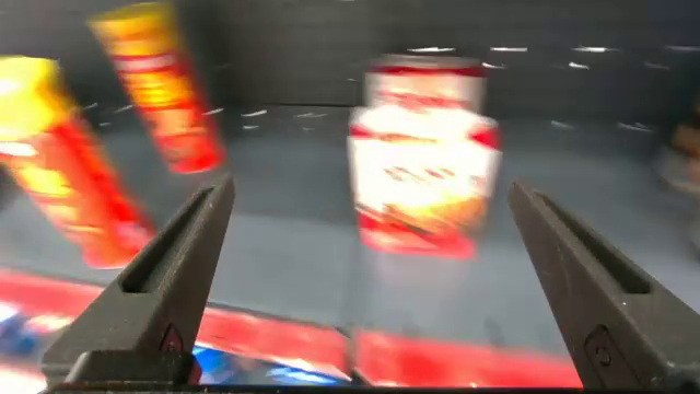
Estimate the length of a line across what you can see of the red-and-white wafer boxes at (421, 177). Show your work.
Physical size ≈ 13.7 cm
Endpoints: (417, 253), (426, 107)
Size in the image = √((426 - 417)² + (253 - 107)²) = 146 px
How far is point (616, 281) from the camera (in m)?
0.08
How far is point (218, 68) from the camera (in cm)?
48.7
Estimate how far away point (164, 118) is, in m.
0.42
